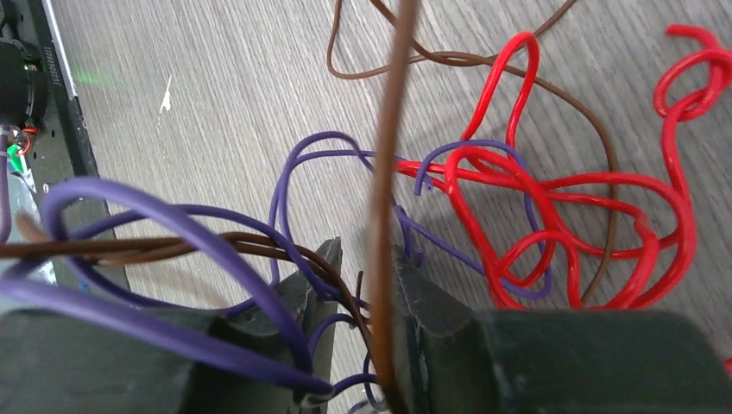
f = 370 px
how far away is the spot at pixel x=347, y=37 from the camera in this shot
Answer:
15.6 centimeters
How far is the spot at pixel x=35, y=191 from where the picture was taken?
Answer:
31.0 centimeters
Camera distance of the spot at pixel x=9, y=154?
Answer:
32.6 centimeters
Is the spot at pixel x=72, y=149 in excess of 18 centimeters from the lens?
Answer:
yep
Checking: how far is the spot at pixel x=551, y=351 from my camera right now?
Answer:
3.2 centimeters
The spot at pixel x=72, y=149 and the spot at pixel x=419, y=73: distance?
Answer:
27.5 centimeters
